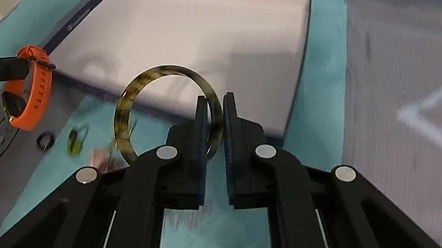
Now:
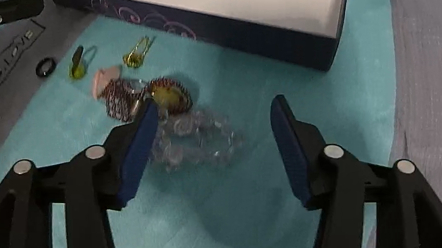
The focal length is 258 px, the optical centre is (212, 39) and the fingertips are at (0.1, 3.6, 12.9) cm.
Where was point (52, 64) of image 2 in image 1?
[51, 138]
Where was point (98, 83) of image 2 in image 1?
[94, 161]
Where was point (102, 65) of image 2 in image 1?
[95, 144]
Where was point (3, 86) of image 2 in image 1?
[7, 154]
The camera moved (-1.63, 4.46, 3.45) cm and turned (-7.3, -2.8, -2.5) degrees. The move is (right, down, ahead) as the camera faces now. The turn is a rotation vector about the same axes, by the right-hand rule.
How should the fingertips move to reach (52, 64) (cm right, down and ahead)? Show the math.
In image 1: (51, 138)
Lens distortion: too large to triangulate
Depth by eye ≈ 19.4 cm
Right of the camera ≈ -14.0 cm
Down from the camera ≈ 2.2 cm
From the fingertips = (right, down, depth) − fingertips = (-14.0, 2.2, 19.4) − (0.1, 3.6, 12.9) = (-14.1, -1.4, 6.5) cm
Between the fingers? no
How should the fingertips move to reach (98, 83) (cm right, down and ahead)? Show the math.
In image 1: (94, 161)
Lens distortion: too large to triangulate
Depth by eye ≈ 16.2 cm
Right of the camera ≈ -7.8 cm
Down from the camera ≈ 3.0 cm
From the fingertips = (right, down, depth) − fingertips = (-7.8, 3.0, 16.2) − (0.1, 3.6, 12.9) = (-7.9, -0.6, 3.3) cm
Between the fingers? no
